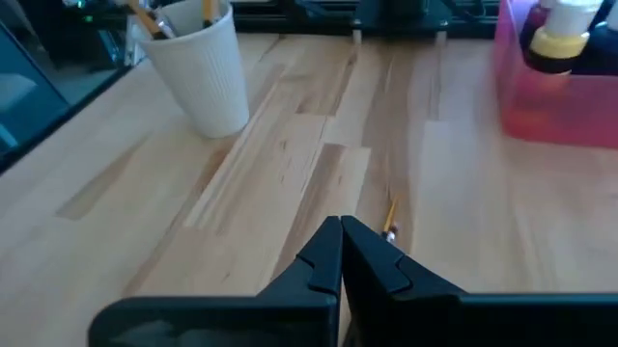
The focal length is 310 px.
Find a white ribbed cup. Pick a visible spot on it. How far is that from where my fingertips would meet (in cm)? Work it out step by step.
Where the fingertips would meet: pixel (346, 227), depth ≈ 10.9 cm
White ribbed cup: pixel (196, 58), depth ≈ 24.5 cm
Forward = object depth − fingertip depth = 24.5 − 10.9 = 13.6 cm
Right of the fingertips ≈ -10.4 cm
Down from the fingertips ≈ -10.9 cm
Total distance = √(forward² + right² + down²) = √(13.6² + (-10.4)² + (-10.9)²) = 20.3 cm
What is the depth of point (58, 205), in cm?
28.0
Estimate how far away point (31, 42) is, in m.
2.592
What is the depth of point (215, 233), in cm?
24.2
